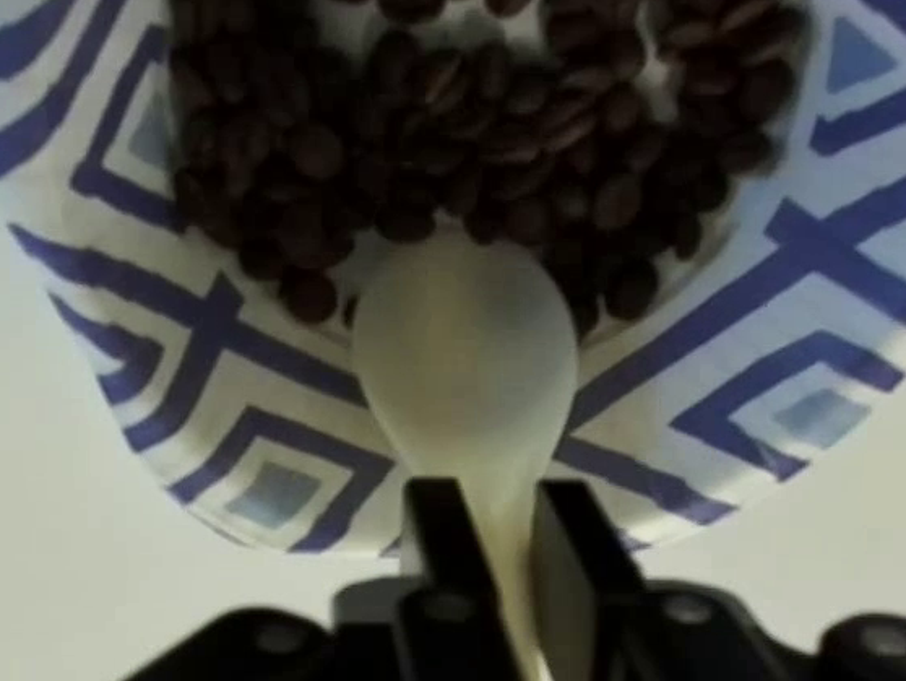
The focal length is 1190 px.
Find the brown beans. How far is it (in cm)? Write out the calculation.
Position in the image: (463, 130)
Endpoints: (169, 93), (794, 93)
Span in pixels = 794 - 169 = 625 px
Actual span ≈ 9.4 cm
Depth = focal length · actual span / span in pixels = 1190 · 9.4 / 625 = 17.9 cm
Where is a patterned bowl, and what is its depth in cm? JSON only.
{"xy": [903, 176], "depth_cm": 17.3}
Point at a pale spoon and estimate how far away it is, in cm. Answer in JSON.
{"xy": [463, 358], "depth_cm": 17.9}
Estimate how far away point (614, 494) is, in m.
0.19
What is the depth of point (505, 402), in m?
0.17
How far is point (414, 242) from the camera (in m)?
0.19
